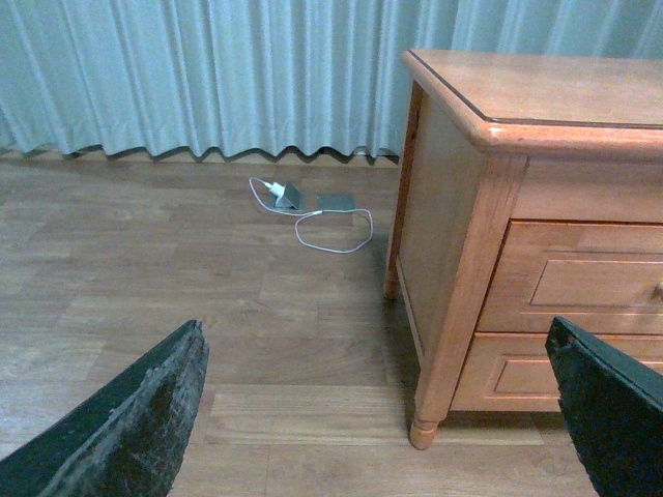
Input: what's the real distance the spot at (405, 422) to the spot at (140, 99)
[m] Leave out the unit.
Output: 1.41
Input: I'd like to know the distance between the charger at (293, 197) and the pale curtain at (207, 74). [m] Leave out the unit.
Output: 0.55
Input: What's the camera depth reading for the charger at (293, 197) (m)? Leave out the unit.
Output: 1.37
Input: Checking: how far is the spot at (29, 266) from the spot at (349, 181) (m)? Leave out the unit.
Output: 1.02
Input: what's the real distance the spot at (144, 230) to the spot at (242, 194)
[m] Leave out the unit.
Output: 0.36
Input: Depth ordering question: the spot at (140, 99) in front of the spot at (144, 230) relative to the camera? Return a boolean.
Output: false
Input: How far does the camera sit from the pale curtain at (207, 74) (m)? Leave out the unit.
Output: 1.45
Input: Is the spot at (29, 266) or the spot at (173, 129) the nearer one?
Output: spot at (29, 266)
